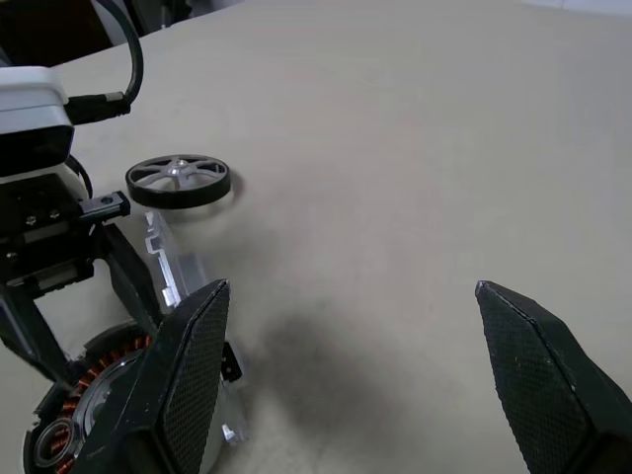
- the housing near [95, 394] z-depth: 16 cm
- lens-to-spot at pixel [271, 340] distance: 21 cm
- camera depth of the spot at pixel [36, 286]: 17 cm
